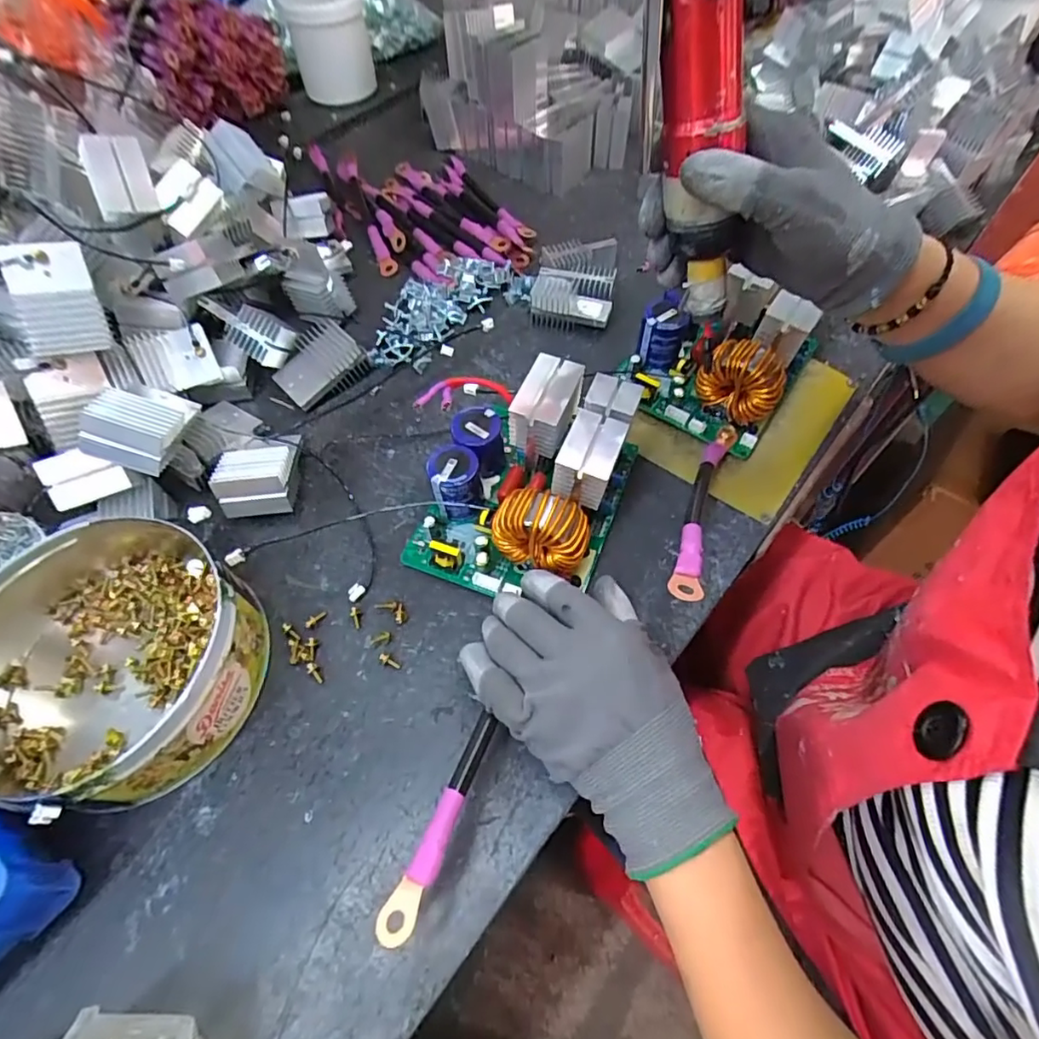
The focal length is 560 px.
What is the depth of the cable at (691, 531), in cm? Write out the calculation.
Endpoints: (724, 426), (687, 602)
Real size ≈ 11.2 cm
Size in pixels = √((724 − 687)² + (602 − 426)²) = 180 px
Depth = focal length × real size ÷ size in pixels = 560 × 11.2 ÷ 180 = 34.8 cm
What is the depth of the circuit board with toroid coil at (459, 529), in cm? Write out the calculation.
Endpoints: (401, 561), (637, 450)
Real size ≈ 17.0 cm
Size in pixels = √((637 − 401)² + (561 − 450)²) = 261 px
Depth = focal length × real size ÷ size in pixels = 560 × 17.0 ÷ 261 = 36.5 cm
